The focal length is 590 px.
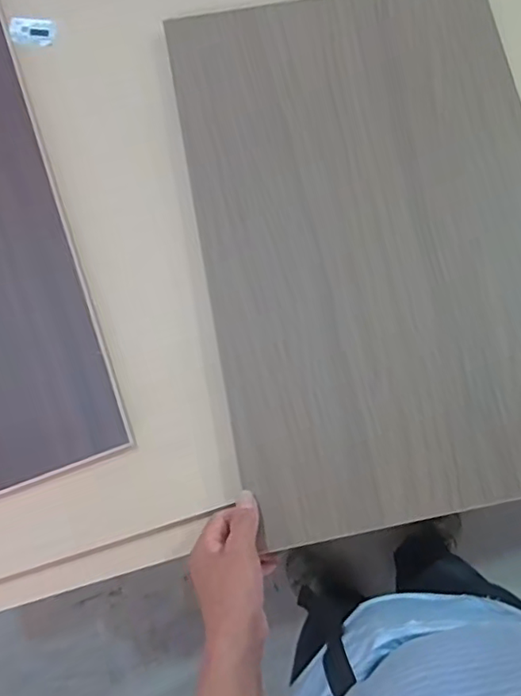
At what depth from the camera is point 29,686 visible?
1.465 m

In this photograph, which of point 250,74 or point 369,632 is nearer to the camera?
point 369,632

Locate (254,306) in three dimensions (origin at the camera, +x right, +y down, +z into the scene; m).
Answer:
(-0.005, -0.047, 0.668)

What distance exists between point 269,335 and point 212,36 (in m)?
0.397

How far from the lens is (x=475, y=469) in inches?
23.89

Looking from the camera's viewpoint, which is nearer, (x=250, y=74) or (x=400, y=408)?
(x=400, y=408)

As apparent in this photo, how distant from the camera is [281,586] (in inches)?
57.79

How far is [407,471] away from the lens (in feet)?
2.011

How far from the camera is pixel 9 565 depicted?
25.63 inches

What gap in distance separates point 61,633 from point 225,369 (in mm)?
1161

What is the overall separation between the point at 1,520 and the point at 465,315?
0.550m

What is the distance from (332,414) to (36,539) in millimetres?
342

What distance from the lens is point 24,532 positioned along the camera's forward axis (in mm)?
652

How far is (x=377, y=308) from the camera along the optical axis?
650mm

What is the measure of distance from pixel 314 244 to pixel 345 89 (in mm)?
216

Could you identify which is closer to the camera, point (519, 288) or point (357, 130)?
point (519, 288)

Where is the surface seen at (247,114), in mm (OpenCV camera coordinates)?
(-13, -288, 732)

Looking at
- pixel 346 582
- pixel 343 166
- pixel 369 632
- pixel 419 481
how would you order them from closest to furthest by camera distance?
pixel 369 632 → pixel 419 481 → pixel 343 166 → pixel 346 582

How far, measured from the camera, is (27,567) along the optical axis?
0.651 m

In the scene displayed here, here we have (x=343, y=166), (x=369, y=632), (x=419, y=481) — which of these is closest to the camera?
(x=369, y=632)

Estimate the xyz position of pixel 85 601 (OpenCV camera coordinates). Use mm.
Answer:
(-431, 631, 1510)

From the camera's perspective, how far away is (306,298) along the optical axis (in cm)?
66.4

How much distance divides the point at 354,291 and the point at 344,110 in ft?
0.790
